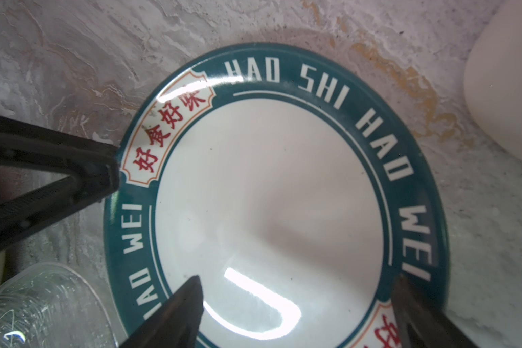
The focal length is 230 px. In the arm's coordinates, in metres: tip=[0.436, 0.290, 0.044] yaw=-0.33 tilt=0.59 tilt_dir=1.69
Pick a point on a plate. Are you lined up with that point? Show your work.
Plate: pixel (277, 195)
Where the gripper would land: (306, 270)
Error right in the picture ≈ -0.016 m
Error up in the picture ≈ 0.035 m
Picture right, in the arm's axes = (cos(yaw), sin(yaw)) = (cos(-0.33), sin(-0.33)) = (0.946, -0.324)
Picture up, in the arm's axes = (-sin(yaw), cos(yaw)) = (0.324, 0.946)
Move = error right · picture right + error up · picture up = -0.016 · (0.946, -0.324) + 0.035 · (0.324, 0.946) = (-0.004, 0.038) m
Goal = tip + move = (0.436, 0.290) + (-0.004, 0.038) = (0.432, 0.328) m
Distance to move = √((-0.004)² + 0.038²) = 0.038 m
Lined up (within 0.02 m)? 0.038 ≥ 0.02, so no
